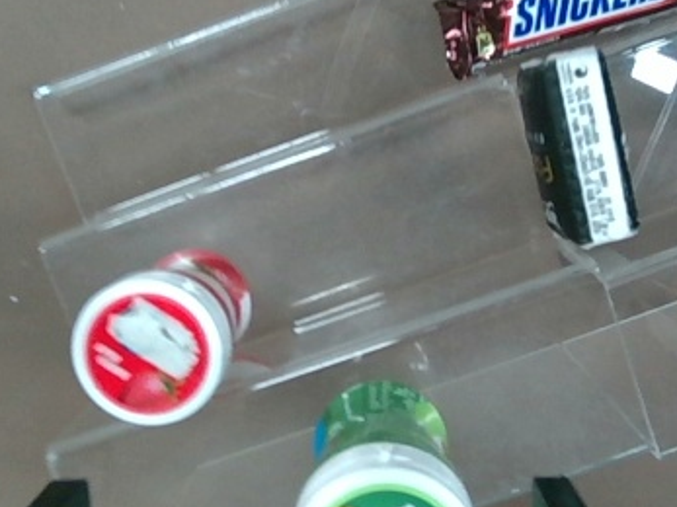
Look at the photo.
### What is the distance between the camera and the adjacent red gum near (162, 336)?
27.1 centimeters.

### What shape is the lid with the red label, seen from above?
Round, like a circle.

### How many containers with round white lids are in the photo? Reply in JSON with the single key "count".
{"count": 2}

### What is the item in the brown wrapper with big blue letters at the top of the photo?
It is a Snickers chocolate bar.

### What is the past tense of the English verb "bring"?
The past tense of "bring" is "brought".

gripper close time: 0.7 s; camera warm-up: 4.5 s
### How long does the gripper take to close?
The gripper takes 0.7 s to close.

